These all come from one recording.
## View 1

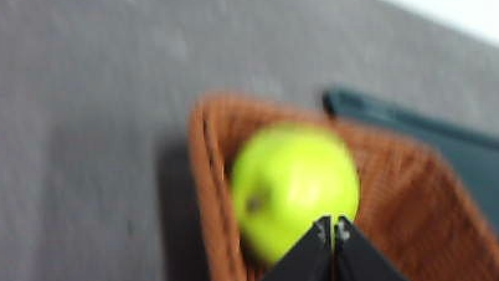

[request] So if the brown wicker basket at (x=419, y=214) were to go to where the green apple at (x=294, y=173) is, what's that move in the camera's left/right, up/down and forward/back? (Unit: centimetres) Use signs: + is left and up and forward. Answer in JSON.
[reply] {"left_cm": 7.8, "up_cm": 3.9, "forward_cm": -11.3}
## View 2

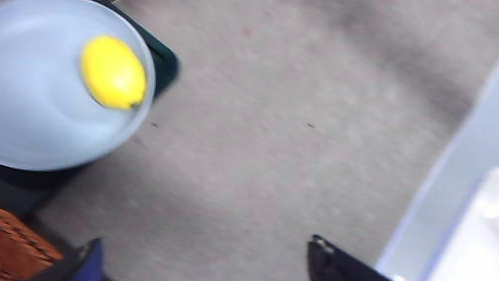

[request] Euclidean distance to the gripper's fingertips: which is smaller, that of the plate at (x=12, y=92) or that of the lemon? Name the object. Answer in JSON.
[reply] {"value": "lemon"}
